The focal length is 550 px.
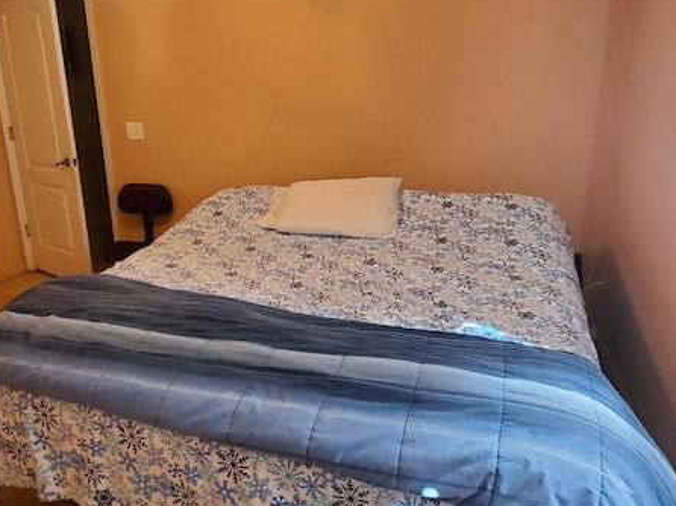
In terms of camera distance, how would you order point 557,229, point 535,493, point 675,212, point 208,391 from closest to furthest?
point 535,493
point 208,391
point 675,212
point 557,229

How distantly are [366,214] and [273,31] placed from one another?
1.19 metres

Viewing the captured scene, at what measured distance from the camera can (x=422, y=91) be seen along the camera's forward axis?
114 inches

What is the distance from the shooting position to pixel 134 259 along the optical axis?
7.43 ft

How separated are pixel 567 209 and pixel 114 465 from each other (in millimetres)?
2478

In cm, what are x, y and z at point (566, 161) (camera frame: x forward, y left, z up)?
(288, -116, 47)

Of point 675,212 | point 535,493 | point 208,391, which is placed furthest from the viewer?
point 675,212

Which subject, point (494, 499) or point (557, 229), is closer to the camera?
point (494, 499)

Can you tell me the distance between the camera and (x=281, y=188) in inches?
116

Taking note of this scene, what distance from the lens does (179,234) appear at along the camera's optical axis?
2614 millimetres

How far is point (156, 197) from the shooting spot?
3.34m

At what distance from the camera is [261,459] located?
1337mm

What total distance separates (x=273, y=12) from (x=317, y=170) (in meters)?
0.89

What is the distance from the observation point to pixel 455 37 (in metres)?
2.78

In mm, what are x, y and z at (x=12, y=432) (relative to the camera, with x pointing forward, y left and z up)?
(1577, 969, -535)

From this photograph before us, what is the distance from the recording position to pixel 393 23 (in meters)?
2.82

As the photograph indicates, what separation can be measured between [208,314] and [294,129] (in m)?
1.63

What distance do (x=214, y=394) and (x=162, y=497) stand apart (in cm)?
36

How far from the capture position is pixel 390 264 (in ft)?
7.55

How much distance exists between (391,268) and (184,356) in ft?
3.36

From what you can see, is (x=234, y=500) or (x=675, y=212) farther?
(x=675, y=212)

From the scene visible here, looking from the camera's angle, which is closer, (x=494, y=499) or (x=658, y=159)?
(x=494, y=499)

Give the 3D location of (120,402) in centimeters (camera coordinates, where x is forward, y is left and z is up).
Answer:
(140, 57, -39)
